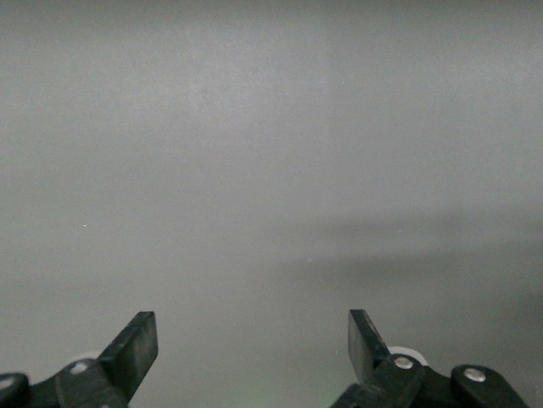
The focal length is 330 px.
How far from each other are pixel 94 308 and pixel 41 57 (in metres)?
0.440

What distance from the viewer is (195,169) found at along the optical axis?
547mm

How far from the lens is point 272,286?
582 mm

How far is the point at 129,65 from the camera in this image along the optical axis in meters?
0.520

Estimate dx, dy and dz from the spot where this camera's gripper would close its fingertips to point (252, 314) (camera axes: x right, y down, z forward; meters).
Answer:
(-0.029, 0.131, 0.430)

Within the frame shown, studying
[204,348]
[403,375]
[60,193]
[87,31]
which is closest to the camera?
[403,375]

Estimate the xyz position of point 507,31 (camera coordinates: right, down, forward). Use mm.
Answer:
(345, -260, 482)

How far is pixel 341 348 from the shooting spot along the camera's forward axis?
59.8 centimetres

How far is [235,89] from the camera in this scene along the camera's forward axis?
51.9cm

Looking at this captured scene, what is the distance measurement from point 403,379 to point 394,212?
0.478m

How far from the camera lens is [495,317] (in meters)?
0.571

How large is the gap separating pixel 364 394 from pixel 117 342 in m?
0.090

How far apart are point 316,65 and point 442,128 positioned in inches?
8.68

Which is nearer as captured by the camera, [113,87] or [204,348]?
[113,87]

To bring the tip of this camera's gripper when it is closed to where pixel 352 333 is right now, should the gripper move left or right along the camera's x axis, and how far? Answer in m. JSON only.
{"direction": "right", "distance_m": 0.045}

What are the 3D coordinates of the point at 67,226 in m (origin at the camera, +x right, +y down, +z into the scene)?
(-0.367, 0.033, 0.579)

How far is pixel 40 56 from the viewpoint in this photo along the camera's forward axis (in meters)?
0.524

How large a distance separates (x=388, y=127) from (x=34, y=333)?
746 millimetres

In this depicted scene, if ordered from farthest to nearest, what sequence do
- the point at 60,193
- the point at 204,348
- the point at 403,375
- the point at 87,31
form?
the point at 204,348, the point at 60,193, the point at 87,31, the point at 403,375

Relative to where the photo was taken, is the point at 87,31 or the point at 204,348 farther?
the point at 204,348

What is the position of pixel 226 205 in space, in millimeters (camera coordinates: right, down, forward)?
(-81, -4, 557)

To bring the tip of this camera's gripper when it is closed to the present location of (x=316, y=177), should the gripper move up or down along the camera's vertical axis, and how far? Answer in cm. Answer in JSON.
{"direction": "up", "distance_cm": 11.2}

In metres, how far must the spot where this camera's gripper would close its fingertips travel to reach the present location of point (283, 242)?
0.401

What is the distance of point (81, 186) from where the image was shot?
1.848 ft

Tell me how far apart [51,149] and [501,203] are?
2.476 feet

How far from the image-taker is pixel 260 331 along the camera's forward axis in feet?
1.969
